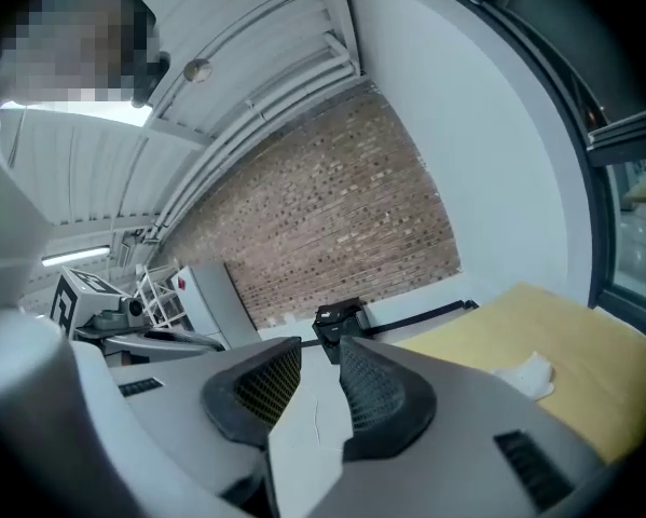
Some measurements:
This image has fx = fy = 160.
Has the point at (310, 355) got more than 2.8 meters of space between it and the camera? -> no
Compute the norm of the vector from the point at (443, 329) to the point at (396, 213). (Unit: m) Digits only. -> 1.220
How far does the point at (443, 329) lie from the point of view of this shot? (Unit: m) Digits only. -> 0.414
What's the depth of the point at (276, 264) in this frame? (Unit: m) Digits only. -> 1.876
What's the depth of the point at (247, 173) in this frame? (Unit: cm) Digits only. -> 174.1
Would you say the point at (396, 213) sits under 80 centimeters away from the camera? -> no
